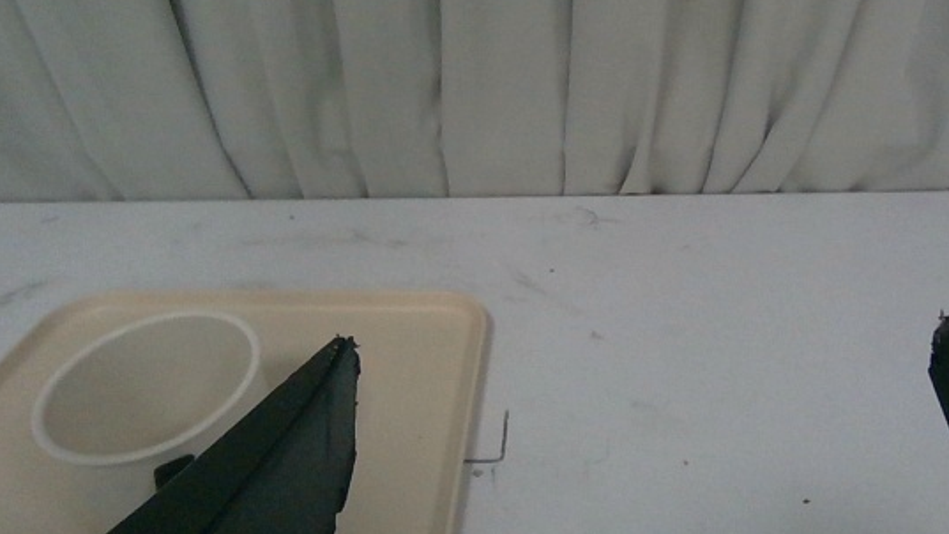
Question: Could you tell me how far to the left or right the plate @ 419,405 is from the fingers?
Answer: Just about 9.4 centimetres to the left.

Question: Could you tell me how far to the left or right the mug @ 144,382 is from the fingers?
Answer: Just about 23.0 centimetres to the left.

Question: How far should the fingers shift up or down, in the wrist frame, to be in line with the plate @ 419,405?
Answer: About 26.3 centimetres down.

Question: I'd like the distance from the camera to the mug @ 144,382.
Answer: It's 37.3 centimetres away.

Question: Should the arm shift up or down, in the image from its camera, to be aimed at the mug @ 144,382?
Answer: Down, in its own frame.

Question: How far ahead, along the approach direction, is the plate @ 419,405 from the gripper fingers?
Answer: Something like 22.8 centimetres.

